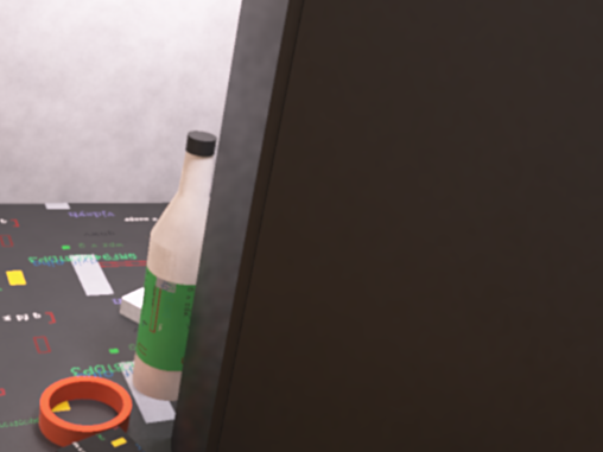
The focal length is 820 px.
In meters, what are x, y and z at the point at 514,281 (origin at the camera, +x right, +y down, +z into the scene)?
(0.143, 0.038, 0.551)

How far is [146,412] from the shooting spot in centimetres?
88.9

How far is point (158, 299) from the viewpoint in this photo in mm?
866

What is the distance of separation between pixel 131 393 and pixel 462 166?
0.55m

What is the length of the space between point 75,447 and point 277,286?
14.47 inches

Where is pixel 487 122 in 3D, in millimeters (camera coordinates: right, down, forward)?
(113, -63, 499)

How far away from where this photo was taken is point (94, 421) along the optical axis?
85.8 cm

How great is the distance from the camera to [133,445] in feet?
2.62

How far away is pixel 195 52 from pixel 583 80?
90.9 centimetres

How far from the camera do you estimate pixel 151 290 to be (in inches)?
34.22

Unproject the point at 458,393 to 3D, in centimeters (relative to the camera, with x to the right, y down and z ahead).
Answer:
(11.3, 12.0, 58.5)

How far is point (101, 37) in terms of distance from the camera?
1241 mm

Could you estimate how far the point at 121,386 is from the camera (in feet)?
3.02

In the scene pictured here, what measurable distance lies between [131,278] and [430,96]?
750 millimetres

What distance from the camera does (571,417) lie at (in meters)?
0.61

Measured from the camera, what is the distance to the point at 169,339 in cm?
88.1
